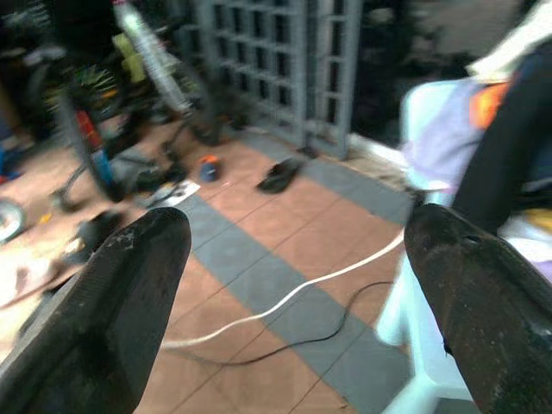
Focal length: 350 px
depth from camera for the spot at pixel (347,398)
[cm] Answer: 81 centimetres.
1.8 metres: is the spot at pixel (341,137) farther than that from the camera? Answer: No.
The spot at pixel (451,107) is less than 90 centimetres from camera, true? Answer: Yes.
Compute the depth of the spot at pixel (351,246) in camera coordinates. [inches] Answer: 44 inches.
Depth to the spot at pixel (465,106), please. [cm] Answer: 44 centimetres.
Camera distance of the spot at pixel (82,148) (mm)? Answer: 1098 millimetres.
